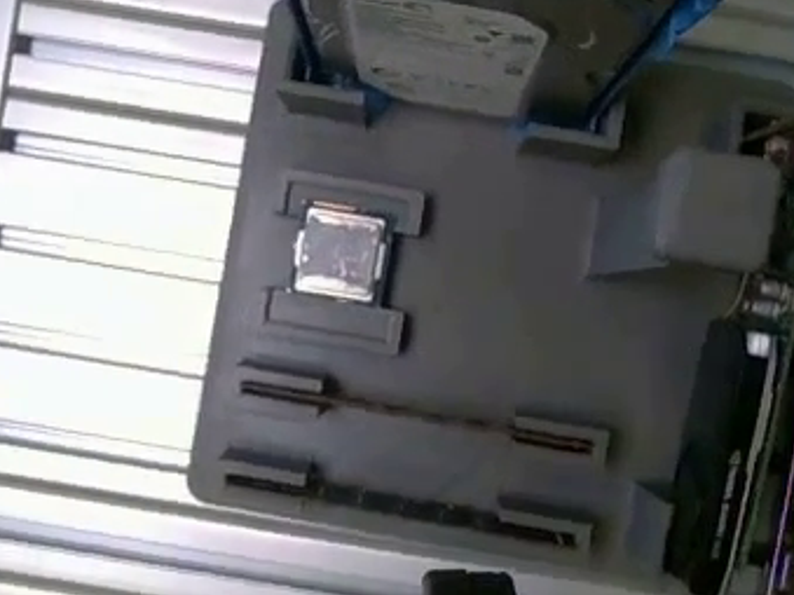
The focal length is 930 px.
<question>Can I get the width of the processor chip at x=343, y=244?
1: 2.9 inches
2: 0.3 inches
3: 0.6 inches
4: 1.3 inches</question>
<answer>4</answer>
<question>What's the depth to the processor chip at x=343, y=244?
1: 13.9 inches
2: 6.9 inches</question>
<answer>1</answer>
